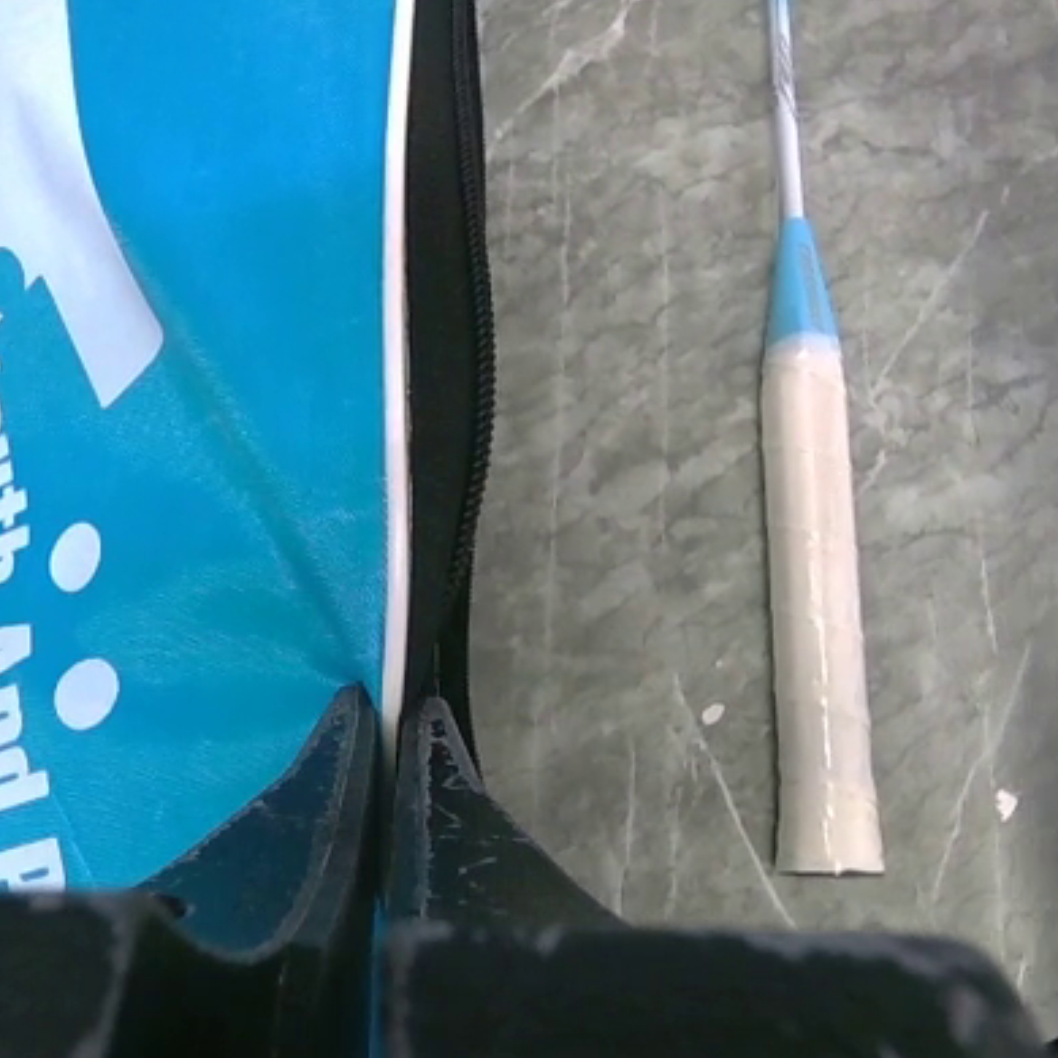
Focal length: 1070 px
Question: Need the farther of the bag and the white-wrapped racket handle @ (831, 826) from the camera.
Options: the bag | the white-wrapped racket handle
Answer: the white-wrapped racket handle

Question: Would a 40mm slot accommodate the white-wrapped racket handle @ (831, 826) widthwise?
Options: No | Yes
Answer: Yes

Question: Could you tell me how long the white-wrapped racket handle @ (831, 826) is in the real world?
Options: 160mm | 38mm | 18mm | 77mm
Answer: 160mm

